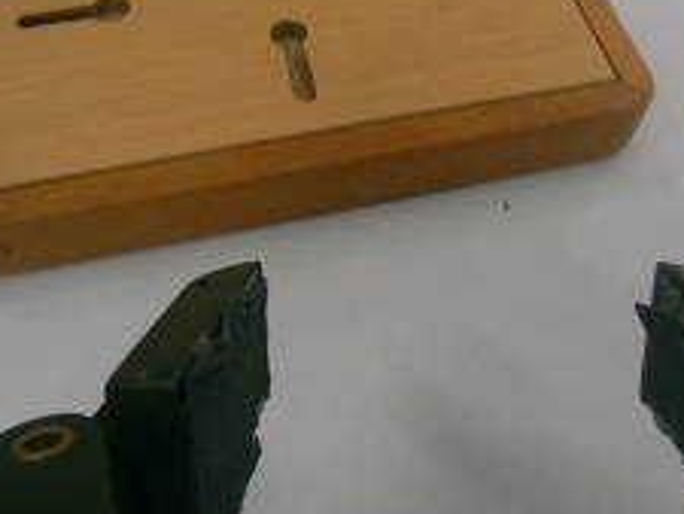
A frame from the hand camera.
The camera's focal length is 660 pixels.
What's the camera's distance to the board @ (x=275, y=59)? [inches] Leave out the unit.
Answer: 6.6
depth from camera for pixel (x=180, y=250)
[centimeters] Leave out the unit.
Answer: 16.5
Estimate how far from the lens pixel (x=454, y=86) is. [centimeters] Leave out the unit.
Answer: 16.1
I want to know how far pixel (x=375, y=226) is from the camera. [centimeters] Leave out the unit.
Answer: 16.6
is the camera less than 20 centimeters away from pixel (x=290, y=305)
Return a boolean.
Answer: True
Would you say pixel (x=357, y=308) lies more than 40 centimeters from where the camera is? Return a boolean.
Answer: False
